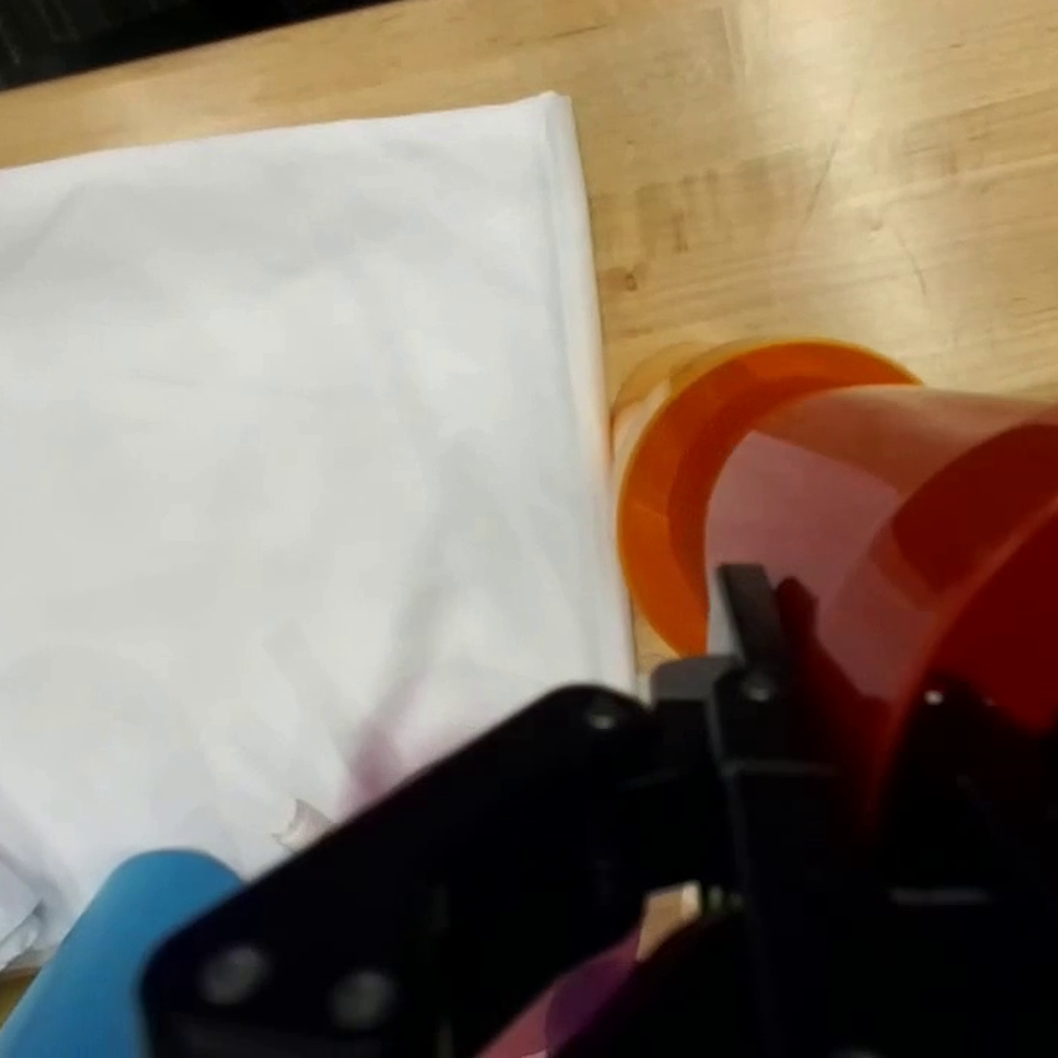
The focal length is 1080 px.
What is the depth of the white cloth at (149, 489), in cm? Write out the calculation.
Real span ≈ 26.2 cm
Edge pixels: (102, 154), (200, 846)
Span in the image = √((200 − 102)² + (846 − 154)²) = 699 px
Depth = focal length × real span / span in the image = 1080 × 26.2 / 699 = 40.5 cm
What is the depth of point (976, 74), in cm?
38.7
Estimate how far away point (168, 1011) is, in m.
0.08
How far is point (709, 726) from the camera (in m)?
0.12
